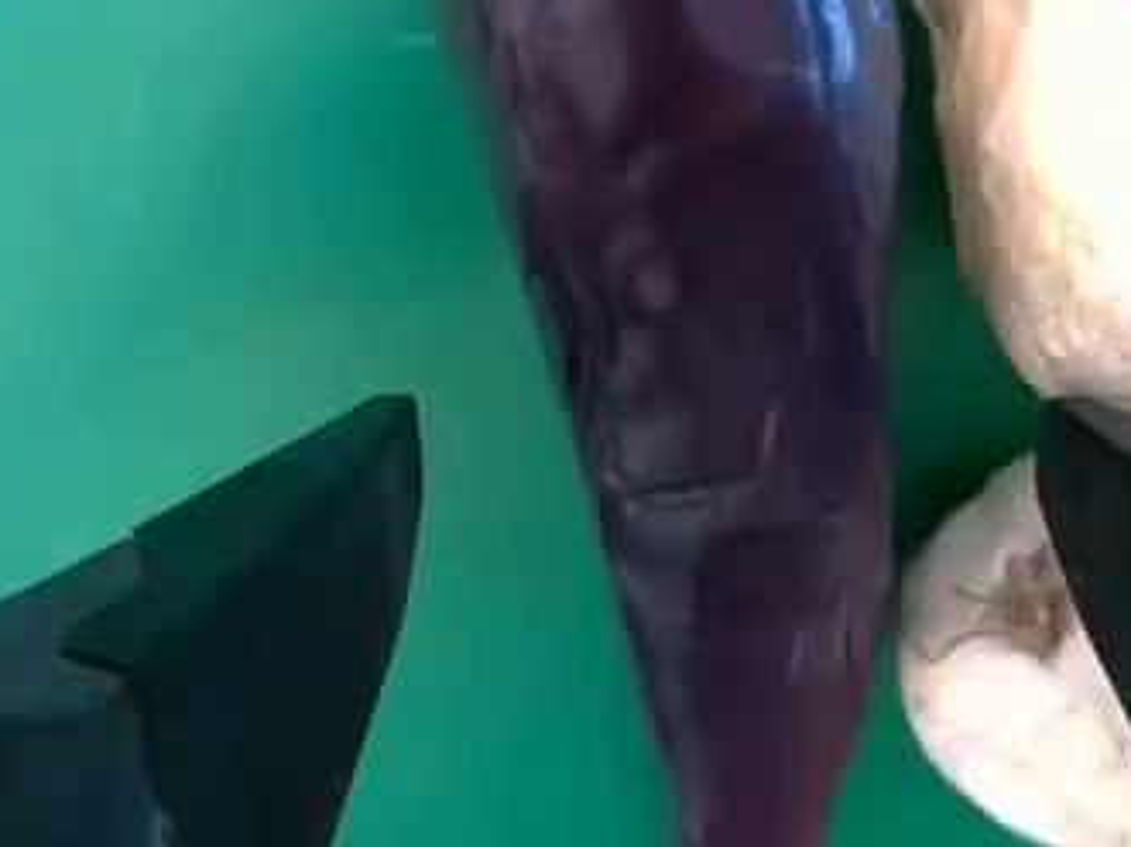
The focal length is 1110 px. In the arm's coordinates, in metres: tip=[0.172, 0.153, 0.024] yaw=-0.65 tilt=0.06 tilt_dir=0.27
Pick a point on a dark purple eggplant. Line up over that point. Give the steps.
Dark purple eggplant: at (680, 296)
Where the gripper would land: (739, 465)
Offset right in the picture ≈ -0.006 m
Offset up in the picture ≈ 0.021 m
Picture right, in the arm's axes = (cos(yaw), sin(yaw)) = (cos(-0.65), sin(-0.65)) = (0.796, -0.605)
Picture up, in the arm's axes = (-sin(yaw), cos(yaw)) = (0.605, 0.796)
Move = offset right × picture right + offset up × picture up = -0.006 × (0.796, -0.605) + 0.021 × (0.605, 0.796) = (0.008, 0.020) m
New position = tip + move = (0.172, 0.153) + (0.008, 0.020) = (0.180, 0.173) m
Distance to move = √(0.008² + 0.020²) = 0.022 m
Lined up already (within 0.02 m)? 0.022 ≥ 0.02, so no
